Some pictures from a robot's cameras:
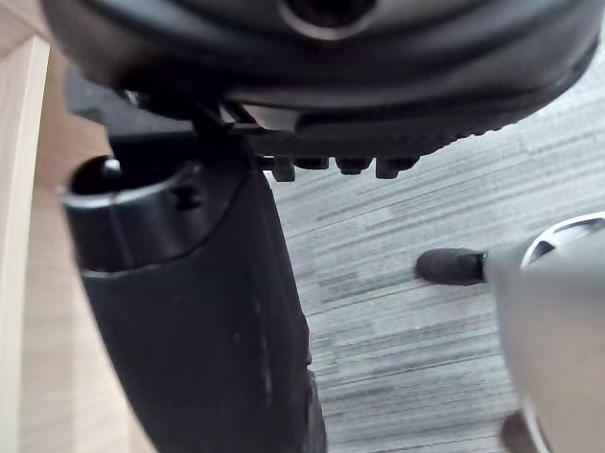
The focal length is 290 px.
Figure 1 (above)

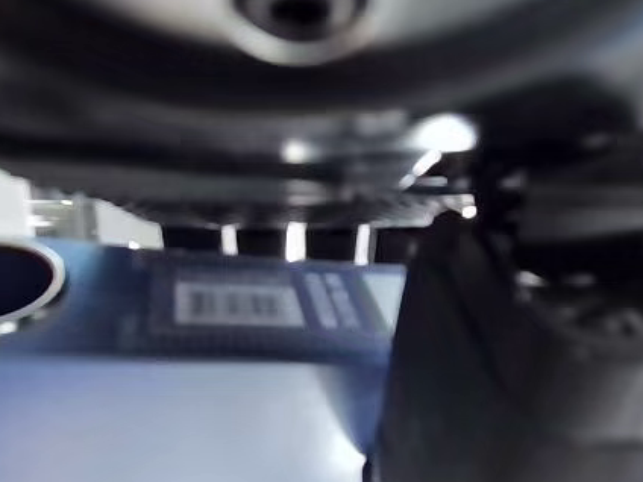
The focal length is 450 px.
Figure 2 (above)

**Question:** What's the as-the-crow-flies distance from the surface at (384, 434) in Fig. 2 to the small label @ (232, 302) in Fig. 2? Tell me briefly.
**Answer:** ~0.034 m

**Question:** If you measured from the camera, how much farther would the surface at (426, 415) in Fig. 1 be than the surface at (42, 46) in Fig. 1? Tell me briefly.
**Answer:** 0.160 m behind.

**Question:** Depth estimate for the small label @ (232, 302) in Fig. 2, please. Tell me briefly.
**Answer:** Roughly 0.074 m from the viewpoint.

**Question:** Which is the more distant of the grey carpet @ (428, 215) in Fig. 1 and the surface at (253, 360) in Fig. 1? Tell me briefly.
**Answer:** The grey carpet @ (428, 215) in Fig. 1 is more distant.

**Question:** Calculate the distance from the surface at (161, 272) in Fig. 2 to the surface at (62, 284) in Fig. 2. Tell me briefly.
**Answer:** I'd say 0.015 m.

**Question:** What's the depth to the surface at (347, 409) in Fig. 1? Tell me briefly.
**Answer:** 0.560 m, roughly.

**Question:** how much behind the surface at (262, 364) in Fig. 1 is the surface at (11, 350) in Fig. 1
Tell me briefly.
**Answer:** About 0.178 m.

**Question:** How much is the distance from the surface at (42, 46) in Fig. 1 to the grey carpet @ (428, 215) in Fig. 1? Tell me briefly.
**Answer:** 0.647 m or so.

